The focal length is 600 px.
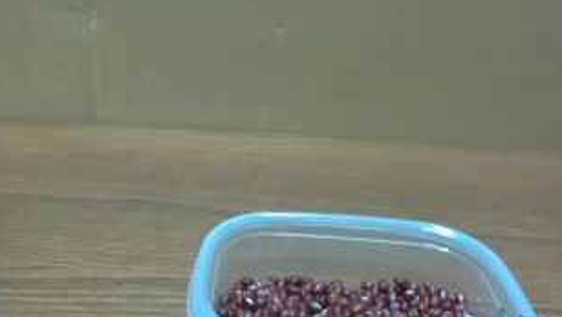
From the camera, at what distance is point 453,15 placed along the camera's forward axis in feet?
1.946

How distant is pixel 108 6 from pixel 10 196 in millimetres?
221

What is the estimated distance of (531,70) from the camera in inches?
24.34

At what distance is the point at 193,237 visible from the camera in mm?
453

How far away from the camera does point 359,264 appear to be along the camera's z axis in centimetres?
35.9

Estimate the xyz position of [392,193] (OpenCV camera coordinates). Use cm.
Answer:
(9.3, 3.0, 53.8)

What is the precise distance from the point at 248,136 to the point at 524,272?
0.287 metres

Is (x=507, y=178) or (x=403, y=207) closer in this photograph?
(x=403, y=207)

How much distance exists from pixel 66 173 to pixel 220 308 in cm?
26.7

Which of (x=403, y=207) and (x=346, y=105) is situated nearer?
(x=403, y=207)

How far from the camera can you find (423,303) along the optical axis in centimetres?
34.3

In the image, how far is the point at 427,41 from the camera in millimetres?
603

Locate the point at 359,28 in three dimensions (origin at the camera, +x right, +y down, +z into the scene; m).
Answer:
(0.074, -0.127, 0.597)

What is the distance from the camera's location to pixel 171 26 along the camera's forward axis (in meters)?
0.593

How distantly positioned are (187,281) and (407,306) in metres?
0.145

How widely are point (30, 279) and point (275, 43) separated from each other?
335mm

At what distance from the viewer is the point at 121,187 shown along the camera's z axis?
511 millimetres

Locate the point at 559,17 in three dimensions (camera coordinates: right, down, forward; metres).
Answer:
(0.254, -0.132, 0.596)

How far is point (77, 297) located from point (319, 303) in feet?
0.519

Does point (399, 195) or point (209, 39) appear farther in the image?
point (209, 39)

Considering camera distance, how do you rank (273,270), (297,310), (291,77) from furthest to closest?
(291,77) > (273,270) > (297,310)

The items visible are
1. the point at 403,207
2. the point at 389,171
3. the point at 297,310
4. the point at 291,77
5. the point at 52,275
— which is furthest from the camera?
the point at 291,77

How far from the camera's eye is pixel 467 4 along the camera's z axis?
0.589 m
